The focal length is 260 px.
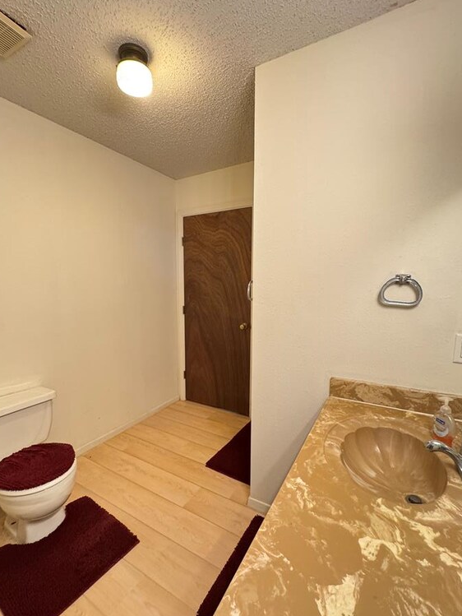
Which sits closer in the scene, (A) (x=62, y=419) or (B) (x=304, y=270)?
(B) (x=304, y=270)

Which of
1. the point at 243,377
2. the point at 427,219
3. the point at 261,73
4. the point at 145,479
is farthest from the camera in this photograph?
the point at 243,377

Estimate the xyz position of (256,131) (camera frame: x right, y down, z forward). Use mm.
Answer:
(128, -917, 1411)

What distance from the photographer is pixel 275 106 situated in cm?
136

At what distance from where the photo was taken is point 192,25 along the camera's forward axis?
1.19 meters

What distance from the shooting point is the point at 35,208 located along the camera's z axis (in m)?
1.79

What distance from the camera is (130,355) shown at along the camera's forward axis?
2.50 metres

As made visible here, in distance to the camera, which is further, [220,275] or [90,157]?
[220,275]

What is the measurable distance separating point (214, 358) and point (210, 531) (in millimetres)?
1620

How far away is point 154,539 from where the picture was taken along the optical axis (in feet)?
4.60

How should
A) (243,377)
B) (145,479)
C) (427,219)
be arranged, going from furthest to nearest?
(243,377) > (145,479) > (427,219)

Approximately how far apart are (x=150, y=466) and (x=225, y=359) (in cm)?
122

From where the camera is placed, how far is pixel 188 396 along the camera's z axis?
10.2ft

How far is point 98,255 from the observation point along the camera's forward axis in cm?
218

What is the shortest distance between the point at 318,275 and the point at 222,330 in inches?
64.8

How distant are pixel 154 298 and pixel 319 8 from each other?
229 cm

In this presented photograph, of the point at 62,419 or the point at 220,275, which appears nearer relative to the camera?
the point at 62,419

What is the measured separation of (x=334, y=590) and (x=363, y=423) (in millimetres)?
701

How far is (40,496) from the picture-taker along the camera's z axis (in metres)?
1.27

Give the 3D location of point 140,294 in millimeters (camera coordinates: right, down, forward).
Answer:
(-892, -123, 2591)

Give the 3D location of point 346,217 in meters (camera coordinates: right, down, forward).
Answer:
(0.54, -0.42, 1.26)

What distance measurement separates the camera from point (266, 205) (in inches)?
55.5

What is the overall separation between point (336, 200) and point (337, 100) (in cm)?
43
